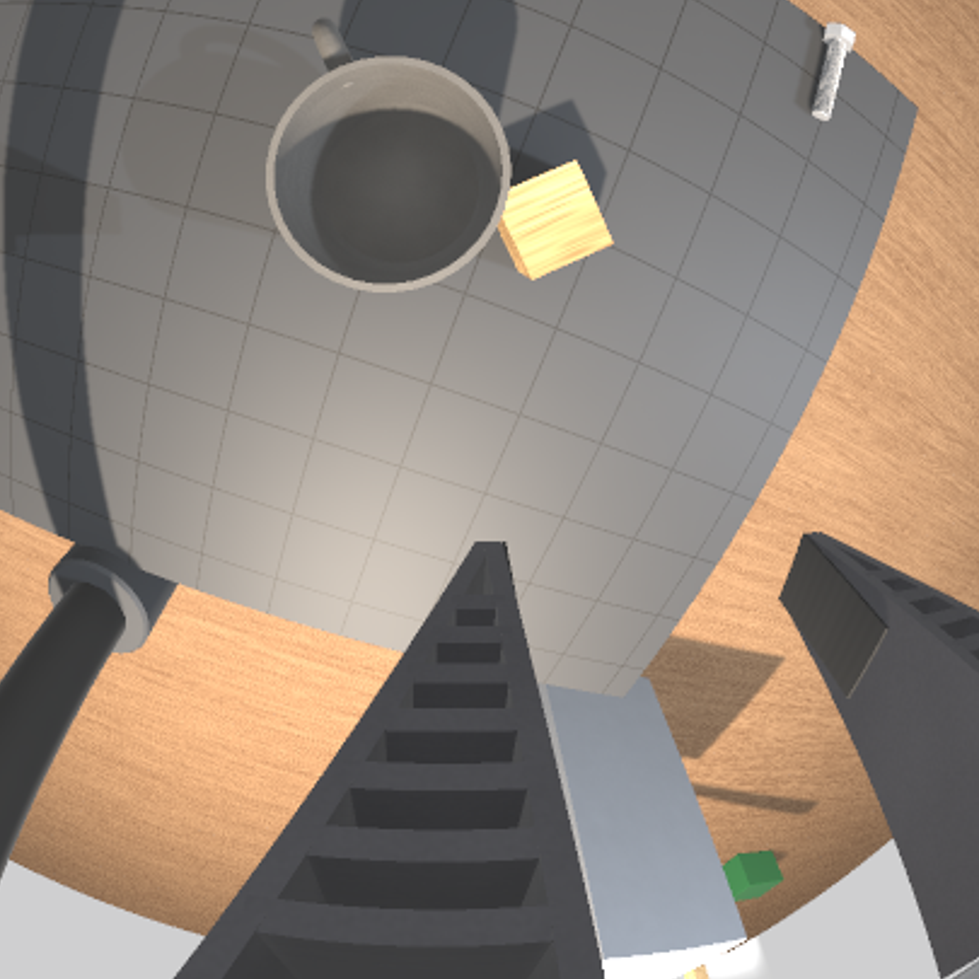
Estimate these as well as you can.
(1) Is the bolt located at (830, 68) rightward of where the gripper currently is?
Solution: Yes.
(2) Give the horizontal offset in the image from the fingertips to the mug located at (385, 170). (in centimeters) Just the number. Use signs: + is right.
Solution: -6.9
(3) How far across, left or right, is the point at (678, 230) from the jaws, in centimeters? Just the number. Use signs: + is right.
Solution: 9.2
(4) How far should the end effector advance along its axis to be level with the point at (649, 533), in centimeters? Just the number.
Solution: 22.3
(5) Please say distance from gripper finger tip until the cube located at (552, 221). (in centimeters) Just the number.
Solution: 19.1
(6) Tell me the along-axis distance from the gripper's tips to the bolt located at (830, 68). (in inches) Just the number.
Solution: 8.5
